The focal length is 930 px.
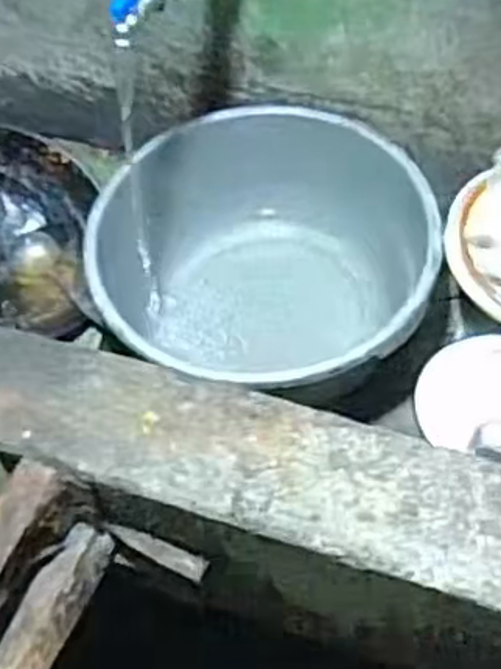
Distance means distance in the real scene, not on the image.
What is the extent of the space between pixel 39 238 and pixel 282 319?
34.5cm

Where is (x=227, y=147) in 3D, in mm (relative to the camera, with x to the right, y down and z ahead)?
(-28, -236, 1165)

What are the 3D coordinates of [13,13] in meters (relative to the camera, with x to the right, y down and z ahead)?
(-0.304, -0.413, 1.195)

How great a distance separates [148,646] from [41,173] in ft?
2.496

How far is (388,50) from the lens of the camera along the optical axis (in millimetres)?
1024

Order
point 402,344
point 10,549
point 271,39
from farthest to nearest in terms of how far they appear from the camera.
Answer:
point 271,39 → point 402,344 → point 10,549

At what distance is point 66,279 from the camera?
4.034 feet

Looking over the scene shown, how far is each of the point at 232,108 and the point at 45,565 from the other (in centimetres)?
59.4

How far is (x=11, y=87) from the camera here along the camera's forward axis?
1.341 metres

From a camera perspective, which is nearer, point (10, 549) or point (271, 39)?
point (10, 549)

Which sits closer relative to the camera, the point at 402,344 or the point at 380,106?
the point at 402,344

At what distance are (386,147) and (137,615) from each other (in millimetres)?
845

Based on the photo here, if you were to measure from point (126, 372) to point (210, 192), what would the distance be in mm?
355

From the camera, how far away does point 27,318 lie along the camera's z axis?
1.224m

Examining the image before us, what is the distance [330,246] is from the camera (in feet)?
3.858

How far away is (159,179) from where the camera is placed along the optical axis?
1168 mm

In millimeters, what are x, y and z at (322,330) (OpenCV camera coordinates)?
(92, -6, 1182)

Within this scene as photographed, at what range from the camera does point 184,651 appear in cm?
150.5

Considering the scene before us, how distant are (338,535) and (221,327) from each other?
1.462ft

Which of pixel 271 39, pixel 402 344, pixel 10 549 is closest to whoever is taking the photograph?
pixel 10 549

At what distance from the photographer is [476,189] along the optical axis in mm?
972

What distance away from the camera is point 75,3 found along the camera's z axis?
115.0cm

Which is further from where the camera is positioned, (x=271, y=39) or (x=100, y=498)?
(x=271, y=39)
